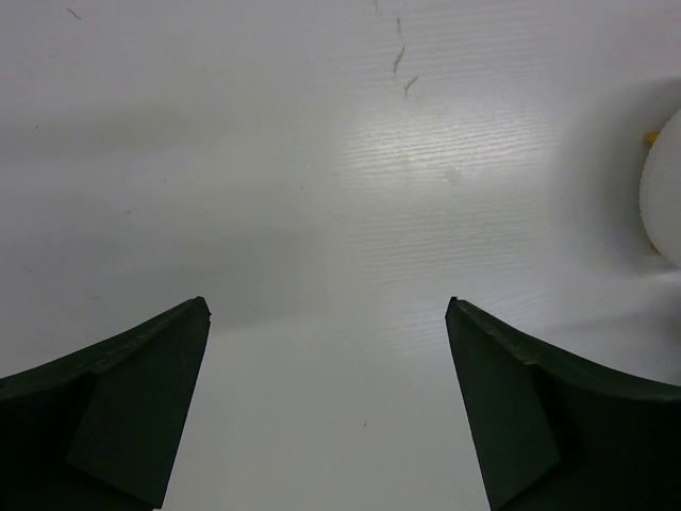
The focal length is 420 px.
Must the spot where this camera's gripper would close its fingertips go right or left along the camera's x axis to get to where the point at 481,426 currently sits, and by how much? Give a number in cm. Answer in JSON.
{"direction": "right", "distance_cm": 4.4}

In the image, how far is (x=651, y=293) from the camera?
1.143 feet

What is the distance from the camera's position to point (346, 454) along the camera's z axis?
1.119 ft

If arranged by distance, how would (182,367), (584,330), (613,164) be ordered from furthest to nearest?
1. (584,330)
2. (613,164)
3. (182,367)

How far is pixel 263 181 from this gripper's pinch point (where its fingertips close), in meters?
0.156

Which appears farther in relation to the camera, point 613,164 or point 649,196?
point 613,164

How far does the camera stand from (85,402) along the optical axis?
80 mm

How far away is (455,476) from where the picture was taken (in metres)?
0.363

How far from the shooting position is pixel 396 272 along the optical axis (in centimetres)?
31.0

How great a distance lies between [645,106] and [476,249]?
0.164 metres

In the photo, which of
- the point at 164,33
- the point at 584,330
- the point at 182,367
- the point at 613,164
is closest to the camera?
the point at 182,367

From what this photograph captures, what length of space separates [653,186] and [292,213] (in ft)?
0.837

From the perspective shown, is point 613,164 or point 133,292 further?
point 613,164

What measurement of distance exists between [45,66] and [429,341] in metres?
0.315

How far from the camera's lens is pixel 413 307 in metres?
0.319

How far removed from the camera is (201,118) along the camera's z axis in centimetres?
26.6

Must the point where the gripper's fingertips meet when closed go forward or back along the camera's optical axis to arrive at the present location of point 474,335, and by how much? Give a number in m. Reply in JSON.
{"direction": "back", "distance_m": 0.030}

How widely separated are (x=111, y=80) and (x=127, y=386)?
0.753ft

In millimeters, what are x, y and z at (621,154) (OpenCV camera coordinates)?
(211, -77, 314)

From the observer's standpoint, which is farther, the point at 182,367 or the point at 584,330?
the point at 584,330

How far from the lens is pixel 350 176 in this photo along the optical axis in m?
0.288

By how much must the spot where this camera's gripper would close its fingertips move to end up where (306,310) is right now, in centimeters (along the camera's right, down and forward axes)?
(-2.1, 2.1, 15.8)

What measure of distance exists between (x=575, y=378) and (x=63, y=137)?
29.9cm

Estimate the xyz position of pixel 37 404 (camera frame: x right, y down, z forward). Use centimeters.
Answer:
(-5.1, 2.4, 6.8)

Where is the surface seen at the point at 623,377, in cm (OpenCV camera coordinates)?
(5.1, 2.2, 7.6)

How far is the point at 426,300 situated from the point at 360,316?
0.171 feet

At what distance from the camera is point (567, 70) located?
0.961 ft
